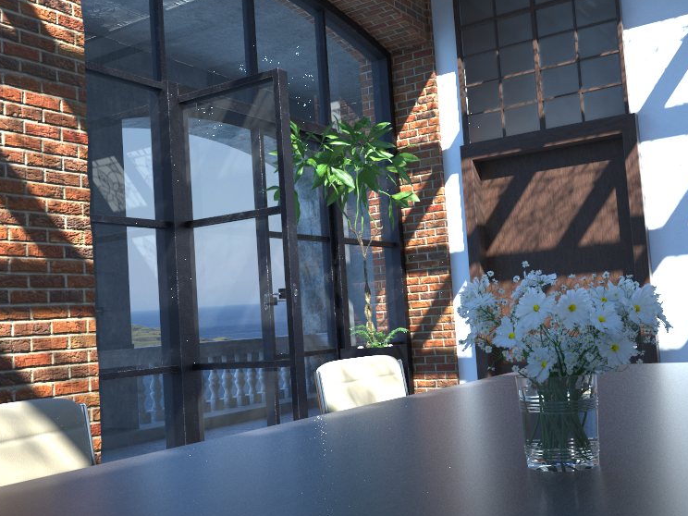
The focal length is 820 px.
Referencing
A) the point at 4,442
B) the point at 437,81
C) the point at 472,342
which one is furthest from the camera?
the point at 437,81

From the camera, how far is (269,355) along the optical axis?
14.7 ft

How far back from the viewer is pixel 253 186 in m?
4.58

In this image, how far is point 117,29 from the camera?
4.65 meters

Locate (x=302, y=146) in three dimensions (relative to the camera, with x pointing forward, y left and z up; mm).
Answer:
(5216, 261, 708)

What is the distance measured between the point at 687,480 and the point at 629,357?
18 cm

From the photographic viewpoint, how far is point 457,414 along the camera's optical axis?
1.97m

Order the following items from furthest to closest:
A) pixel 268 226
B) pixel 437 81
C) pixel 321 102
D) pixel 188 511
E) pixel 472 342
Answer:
pixel 437 81 → pixel 321 102 → pixel 268 226 → pixel 472 342 → pixel 188 511

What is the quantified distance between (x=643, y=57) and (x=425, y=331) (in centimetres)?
271

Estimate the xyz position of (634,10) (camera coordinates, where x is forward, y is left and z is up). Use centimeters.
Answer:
(601, -214, 182)

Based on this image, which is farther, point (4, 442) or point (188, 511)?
point (4, 442)

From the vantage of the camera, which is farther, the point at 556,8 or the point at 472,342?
the point at 556,8

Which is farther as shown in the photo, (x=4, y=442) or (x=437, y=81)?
(x=437, y=81)

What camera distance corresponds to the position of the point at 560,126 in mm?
6223

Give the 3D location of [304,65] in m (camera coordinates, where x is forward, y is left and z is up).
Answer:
(6.15, 0.29, 1.44)

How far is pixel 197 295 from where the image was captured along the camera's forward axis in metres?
4.79

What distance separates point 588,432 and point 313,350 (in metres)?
4.70

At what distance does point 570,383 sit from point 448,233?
5.65 metres

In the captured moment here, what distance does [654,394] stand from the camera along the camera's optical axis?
6.98 feet

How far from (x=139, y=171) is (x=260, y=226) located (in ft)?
2.55

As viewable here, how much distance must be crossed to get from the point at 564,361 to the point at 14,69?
3.04 meters

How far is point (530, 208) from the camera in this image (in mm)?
6470

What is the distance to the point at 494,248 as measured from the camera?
6.63 metres
